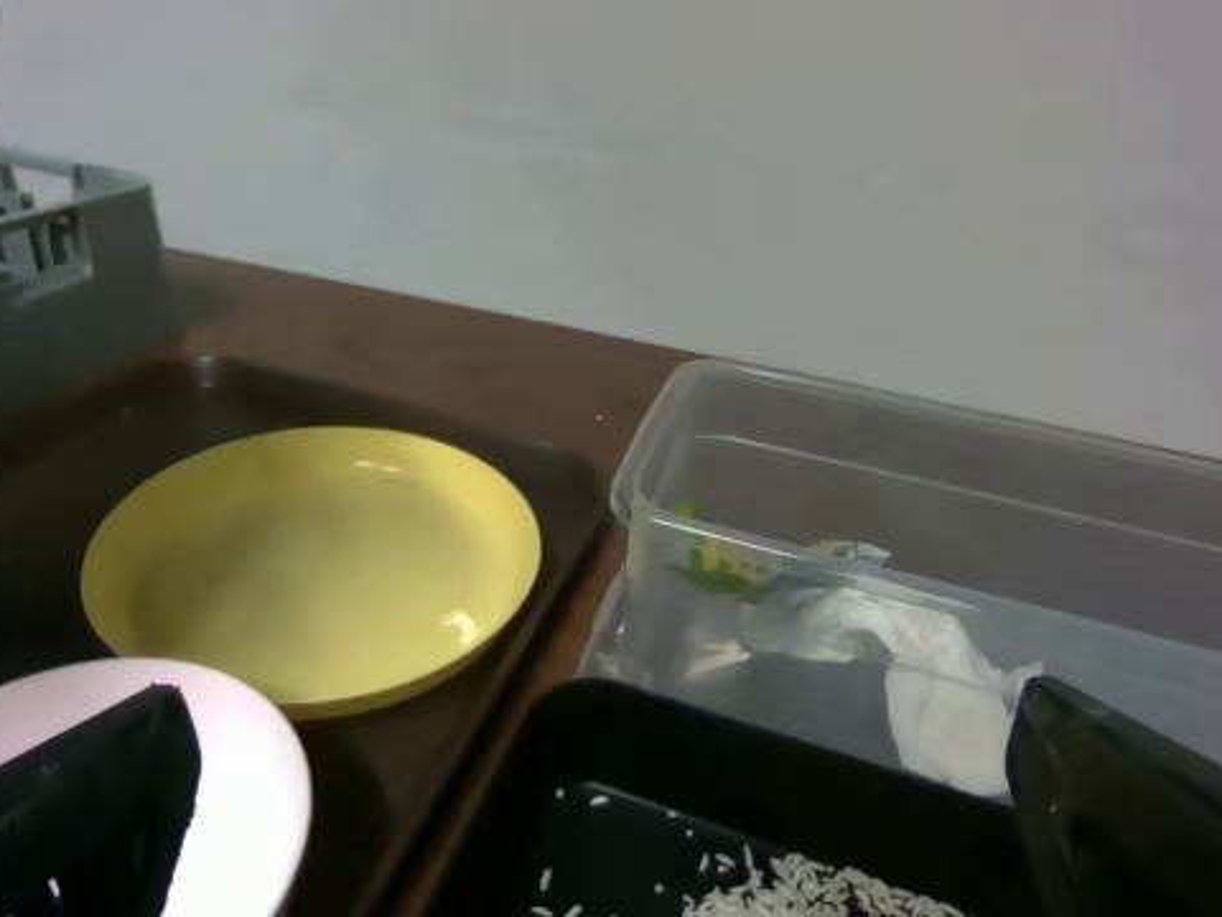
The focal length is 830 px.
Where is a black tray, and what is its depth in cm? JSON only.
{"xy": [709, 788], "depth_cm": 27.1}
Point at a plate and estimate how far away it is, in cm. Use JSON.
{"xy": [319, 559], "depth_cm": 36.7}
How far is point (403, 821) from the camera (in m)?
0.27
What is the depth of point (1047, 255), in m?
0.52
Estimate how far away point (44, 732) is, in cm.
24.0
